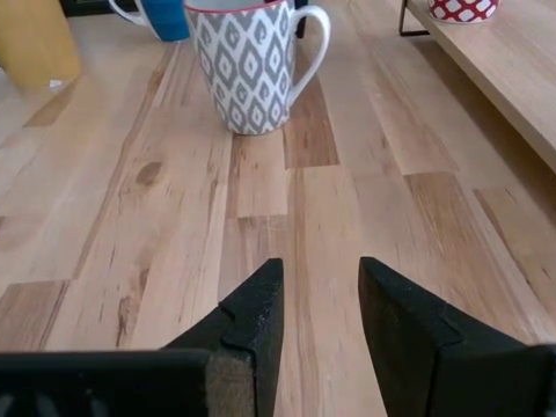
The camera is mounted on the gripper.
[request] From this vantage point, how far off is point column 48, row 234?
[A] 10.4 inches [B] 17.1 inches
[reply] [A]
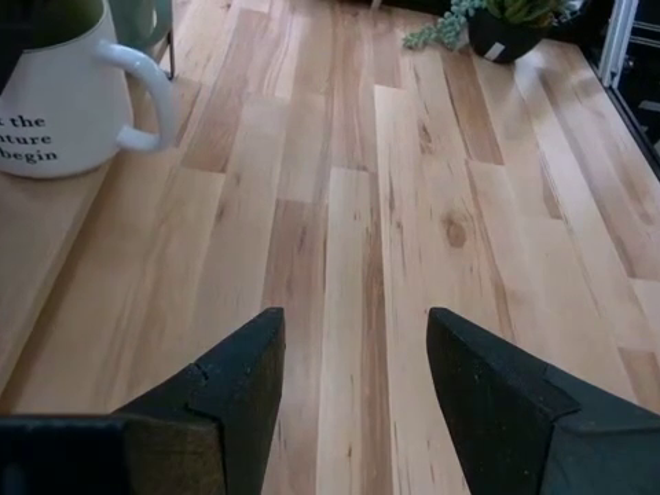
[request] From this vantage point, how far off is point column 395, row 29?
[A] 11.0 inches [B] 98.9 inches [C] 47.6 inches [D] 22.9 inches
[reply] [D]
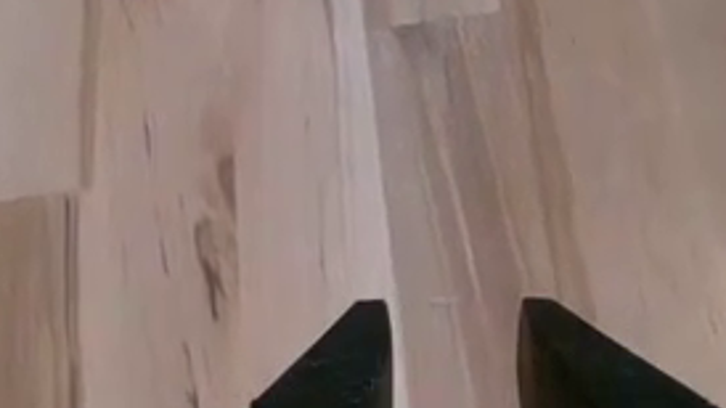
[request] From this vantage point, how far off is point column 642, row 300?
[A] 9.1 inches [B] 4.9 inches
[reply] [A]
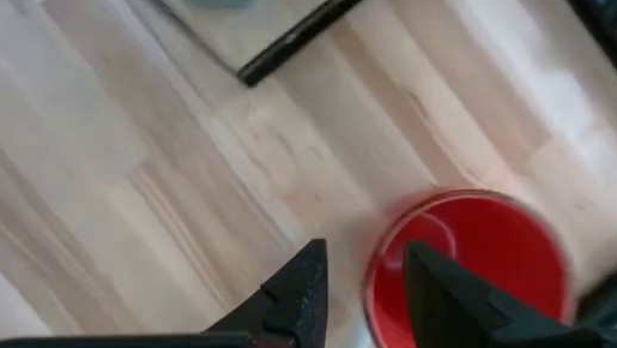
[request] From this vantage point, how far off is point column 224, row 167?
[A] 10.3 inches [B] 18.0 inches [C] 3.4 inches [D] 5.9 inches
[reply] [A]
